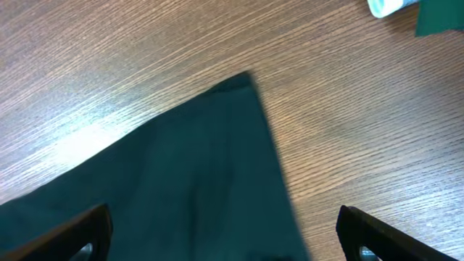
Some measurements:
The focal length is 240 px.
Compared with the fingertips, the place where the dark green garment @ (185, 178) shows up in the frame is higher.
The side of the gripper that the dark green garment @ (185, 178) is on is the left.
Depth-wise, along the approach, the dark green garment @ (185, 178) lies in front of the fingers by 0.118 m.
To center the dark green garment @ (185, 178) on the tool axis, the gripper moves 0.044 m to the left and 0.068 m down.
